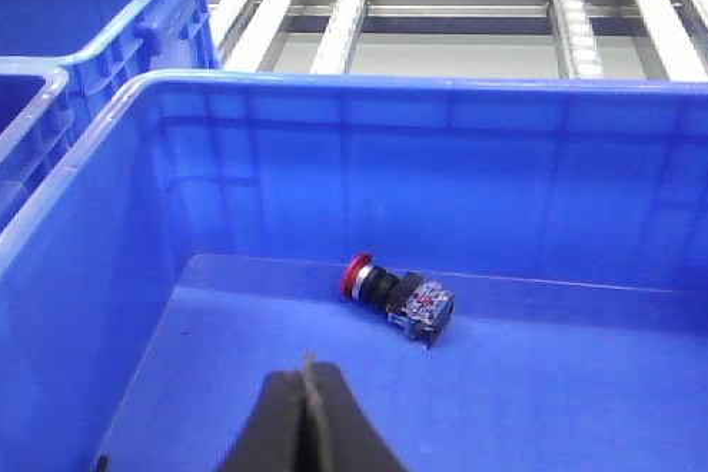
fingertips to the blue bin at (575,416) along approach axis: 269 millimeters
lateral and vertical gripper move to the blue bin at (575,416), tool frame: right 169 millimeters / down 189 millimeters
